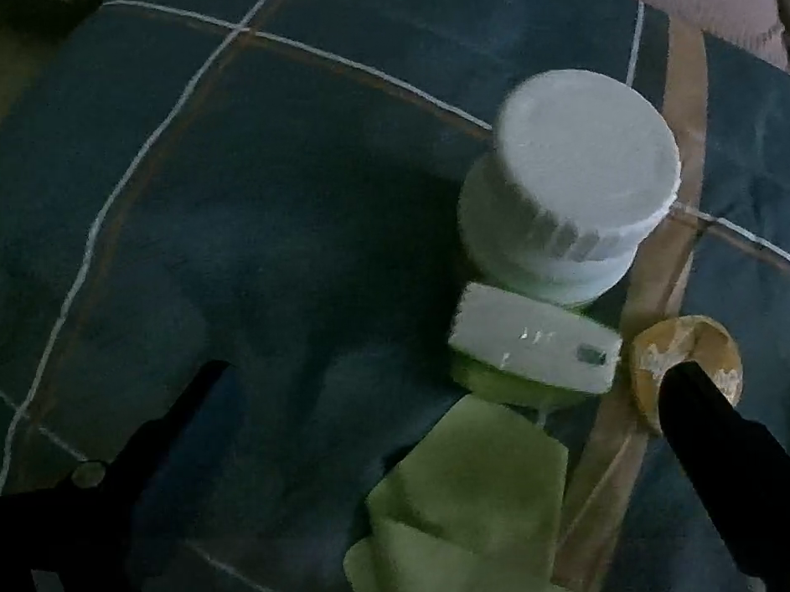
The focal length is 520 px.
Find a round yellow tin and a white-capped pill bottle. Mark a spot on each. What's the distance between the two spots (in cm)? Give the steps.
Round yellow tin: at (691, 347), depth ~ 17.8 cm
White-capped pill bottle: at (578, 184), depth ~ 11.6 cm
Difference in the image plane ~ 8.5 cm
Depth difference = 17.8 - 11.6 = 6.2 cm
Total distance = sqrt(difference in the image plane**2 + depth difference**2) = sqrt(8.5**2 + 6.2**2) = 10.5 cm
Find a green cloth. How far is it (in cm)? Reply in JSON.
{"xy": [477, 536], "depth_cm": 15.6}
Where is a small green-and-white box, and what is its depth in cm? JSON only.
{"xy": [536, 343], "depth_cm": 13.3}
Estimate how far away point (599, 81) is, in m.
0.129
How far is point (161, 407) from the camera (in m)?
0.162
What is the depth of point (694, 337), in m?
0.181
